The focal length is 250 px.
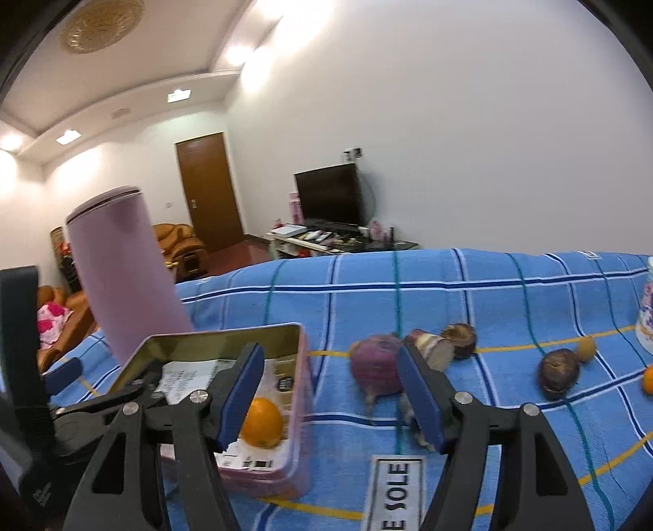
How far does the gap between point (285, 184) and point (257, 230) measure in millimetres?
1440

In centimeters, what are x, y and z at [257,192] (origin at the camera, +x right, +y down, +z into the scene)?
(-105.5, -129.2, 338.0)

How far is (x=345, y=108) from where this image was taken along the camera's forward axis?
1541 mm

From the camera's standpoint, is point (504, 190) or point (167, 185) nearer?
point (504, 190)

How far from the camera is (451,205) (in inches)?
48.96

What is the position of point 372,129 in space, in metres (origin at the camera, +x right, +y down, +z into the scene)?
(0.288, -1.021, 1.450)

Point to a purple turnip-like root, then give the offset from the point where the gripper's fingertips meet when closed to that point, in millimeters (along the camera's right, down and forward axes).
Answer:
(374, 370), offset (32, 30, 49)

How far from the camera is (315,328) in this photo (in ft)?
0.93

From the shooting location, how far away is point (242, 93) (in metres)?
2.72

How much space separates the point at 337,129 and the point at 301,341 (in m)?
1.94

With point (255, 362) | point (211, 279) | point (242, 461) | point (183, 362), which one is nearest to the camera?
point (255, 362)

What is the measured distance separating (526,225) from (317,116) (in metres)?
1.79

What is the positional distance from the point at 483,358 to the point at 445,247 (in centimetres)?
132.5

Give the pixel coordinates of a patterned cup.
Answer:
(647, 311)

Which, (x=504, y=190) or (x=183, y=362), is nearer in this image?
(x=183, y=362)

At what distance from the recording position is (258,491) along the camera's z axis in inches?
4.45

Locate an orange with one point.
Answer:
(648, 380)

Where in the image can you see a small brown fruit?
(587, 348)

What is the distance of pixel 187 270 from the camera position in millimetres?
2893

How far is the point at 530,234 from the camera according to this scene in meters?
0.91

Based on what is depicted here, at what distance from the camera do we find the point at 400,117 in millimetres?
1247
